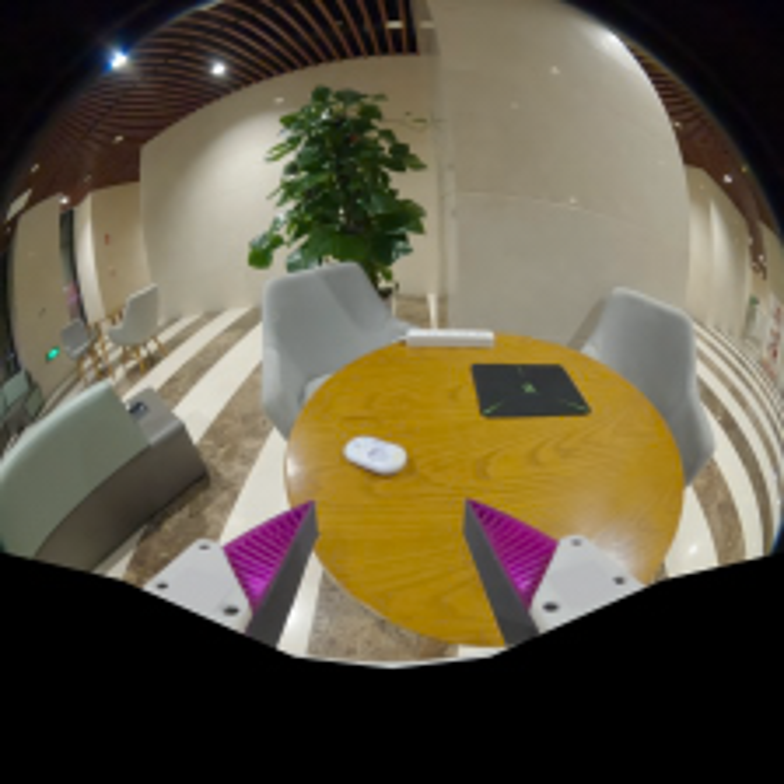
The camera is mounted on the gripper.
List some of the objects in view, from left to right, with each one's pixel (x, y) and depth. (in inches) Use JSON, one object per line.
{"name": "gray chair", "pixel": [323, 320], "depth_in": 52.1}
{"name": "green potted plant", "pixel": [334, 197], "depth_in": 54.2}
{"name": "white computer mouse", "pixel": [379, 456], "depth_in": 18.4}
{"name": "white rectangular box", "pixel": [418, 337], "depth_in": 32.5}
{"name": "black mouse pad", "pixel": [502, 390], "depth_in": 24.9}

